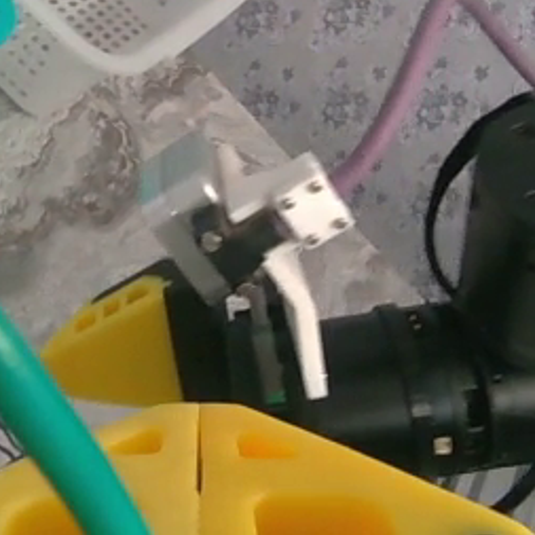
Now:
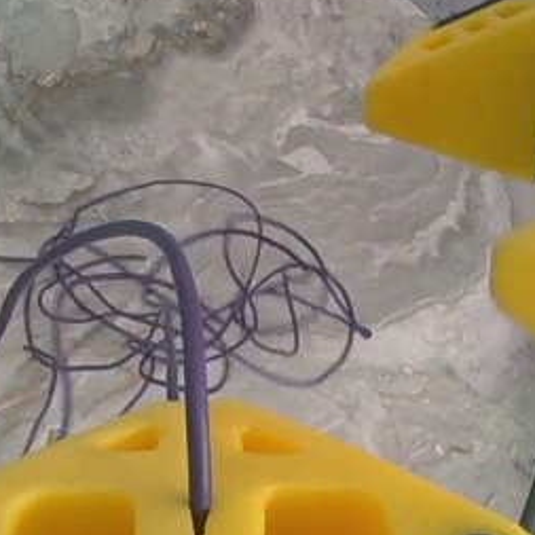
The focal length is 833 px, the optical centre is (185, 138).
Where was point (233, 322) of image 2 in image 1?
hidden
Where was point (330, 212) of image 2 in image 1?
hidden
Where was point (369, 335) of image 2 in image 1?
hidden
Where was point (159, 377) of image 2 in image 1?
out of view
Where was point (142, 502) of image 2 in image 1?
on the gripper
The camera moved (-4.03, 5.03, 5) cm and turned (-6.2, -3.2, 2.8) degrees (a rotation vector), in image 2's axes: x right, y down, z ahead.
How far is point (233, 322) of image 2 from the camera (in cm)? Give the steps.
Match in image 1: hidden, so can't triangulate
Depth by eye ≈ 39.9 cm
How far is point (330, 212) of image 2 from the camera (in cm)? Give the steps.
Match in image 1: hidden, so can't triangulate
Depth by eye ≈ 47.4 cm
